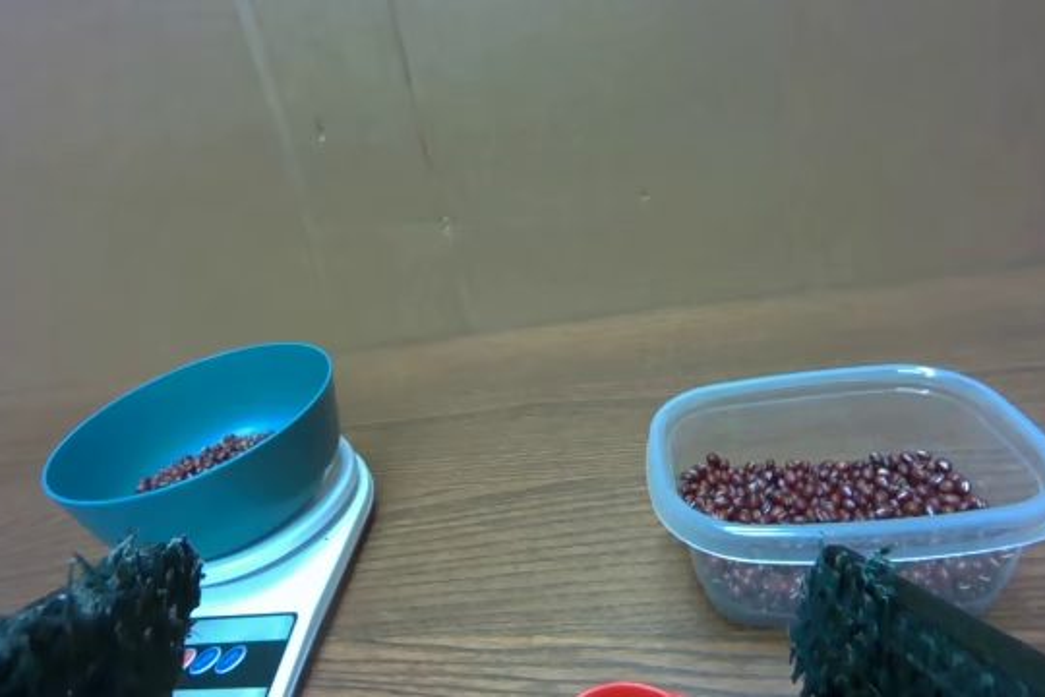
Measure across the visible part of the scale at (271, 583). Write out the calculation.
Actual size ≈ 6.4 cm
Edges: (229, 553), (333, 599)
Size in pixels = sqrt((333 - 229)^2 + (599 - 553)^2) = 114 px
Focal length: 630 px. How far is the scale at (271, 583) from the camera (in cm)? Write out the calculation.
Distance = focal length * actual size / size in pixels = 630 * 6.4 / 114 = 35.4 cm
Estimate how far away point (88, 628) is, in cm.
7.0
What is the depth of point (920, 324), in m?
0.49
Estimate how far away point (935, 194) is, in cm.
53.5
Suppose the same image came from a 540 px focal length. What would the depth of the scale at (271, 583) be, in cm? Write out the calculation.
Distance = focal length * actual size / size in pixels = 540 * 6.4 / 114 = 30.3 cm
